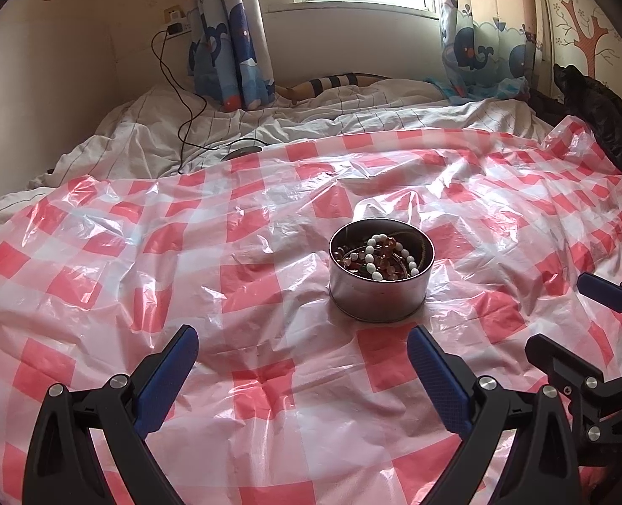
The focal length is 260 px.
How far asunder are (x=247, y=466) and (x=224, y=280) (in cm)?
17.0

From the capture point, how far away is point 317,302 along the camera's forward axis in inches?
9.33

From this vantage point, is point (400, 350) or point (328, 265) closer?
point (400, 350)

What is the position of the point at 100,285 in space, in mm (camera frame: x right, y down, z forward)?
(-237, 37, 220)

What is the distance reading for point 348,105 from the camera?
2.271 feet

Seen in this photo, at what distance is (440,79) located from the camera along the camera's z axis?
0.85m

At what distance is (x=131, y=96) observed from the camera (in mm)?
709

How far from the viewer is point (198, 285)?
235 millimetres

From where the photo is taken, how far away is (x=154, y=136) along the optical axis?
20.94 inches

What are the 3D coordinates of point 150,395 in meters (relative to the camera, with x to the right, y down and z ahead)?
(-0.051, 0.046, 0.061)

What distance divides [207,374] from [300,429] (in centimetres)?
9.2

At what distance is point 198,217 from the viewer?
343 millimetres

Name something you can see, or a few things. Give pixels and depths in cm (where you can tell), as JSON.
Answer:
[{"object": "black charger cable", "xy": [185, 107]}, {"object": "crumpled white striped duvet", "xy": [303, 120], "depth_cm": 67.8}, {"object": "red-and-white checked plastic sheet", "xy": [261, 381], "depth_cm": 19.1}, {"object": "round metal tin", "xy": [381, 294], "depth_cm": 19.8}]

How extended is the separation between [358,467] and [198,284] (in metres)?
0.21

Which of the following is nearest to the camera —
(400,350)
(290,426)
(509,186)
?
(290,426)

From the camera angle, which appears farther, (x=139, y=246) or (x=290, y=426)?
(x=139, y=246)

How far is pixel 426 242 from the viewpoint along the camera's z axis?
0.23 m

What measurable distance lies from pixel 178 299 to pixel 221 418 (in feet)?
0.40
